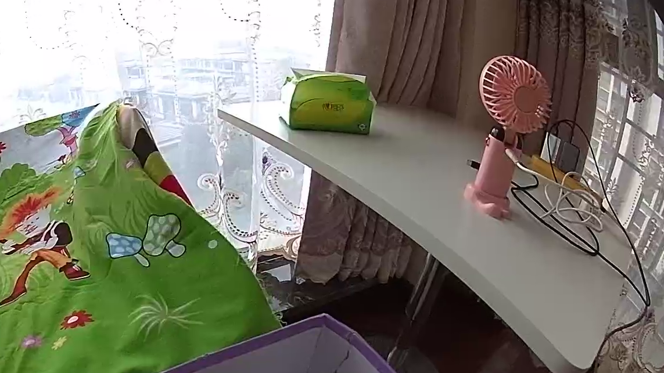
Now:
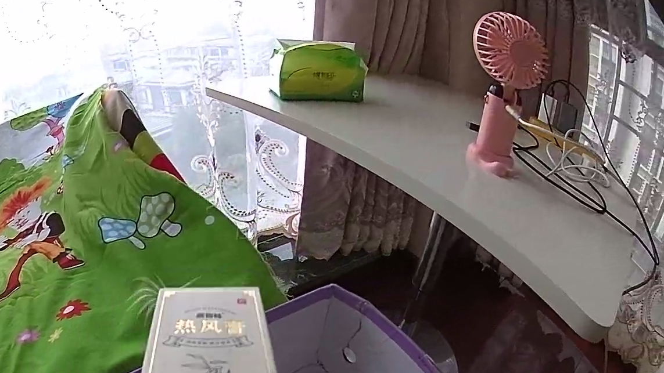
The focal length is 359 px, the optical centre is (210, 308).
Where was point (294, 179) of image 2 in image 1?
[297, 202]
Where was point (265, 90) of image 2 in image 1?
[275, 116]
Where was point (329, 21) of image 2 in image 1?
[342, 49]
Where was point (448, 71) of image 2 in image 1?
[456, 104]
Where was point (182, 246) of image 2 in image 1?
[184, 268]
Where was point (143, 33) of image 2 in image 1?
[160, 49]
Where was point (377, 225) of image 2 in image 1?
[376, 253]
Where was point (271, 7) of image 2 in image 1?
[287, 32]
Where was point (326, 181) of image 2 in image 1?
[329, 207]
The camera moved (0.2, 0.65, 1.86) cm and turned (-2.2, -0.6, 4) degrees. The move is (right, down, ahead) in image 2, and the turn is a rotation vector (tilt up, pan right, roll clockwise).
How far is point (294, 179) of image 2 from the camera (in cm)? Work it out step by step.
In image 1: (297, 202)
Lens distortion: too large to triangulate
Estimated depth ≈ 97.3 cm
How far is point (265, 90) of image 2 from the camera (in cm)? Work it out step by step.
In image 1: (275, 116)
Lens distortion: too large to triangulate
Estimated depth ≈ 50.5 cm
